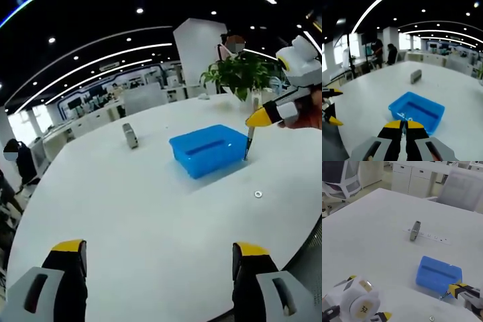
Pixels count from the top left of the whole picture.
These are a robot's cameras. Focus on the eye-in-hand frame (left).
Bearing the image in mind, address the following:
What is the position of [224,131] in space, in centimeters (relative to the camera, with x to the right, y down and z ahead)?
(18.1, -8.8, 37.4)

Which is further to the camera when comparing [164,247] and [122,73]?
[122,73]

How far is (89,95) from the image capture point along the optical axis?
4299 mm

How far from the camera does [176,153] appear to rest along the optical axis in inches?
12.95

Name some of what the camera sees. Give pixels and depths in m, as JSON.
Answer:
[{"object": "potted plant", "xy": [244, 70], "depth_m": 0.474}, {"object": "tweezers", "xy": [248, 143], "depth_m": 0.228}]

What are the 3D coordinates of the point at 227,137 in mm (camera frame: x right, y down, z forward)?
(189, -70, 370)

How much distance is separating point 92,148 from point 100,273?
59.6 cm

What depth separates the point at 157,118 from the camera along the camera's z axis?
76.2cm

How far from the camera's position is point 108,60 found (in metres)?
3.734

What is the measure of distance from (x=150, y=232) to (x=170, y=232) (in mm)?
36

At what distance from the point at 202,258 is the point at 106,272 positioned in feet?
0.495

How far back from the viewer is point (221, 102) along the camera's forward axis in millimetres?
827

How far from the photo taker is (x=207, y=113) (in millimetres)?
668

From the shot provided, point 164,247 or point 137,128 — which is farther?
point 137,128

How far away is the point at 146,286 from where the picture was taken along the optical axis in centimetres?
13.7

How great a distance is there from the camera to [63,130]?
232.2 centimetres

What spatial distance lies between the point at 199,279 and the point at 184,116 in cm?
67.6

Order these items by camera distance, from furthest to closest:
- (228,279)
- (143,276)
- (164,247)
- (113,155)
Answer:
(113,155) > (164,247) > (143,276) > (228,279)
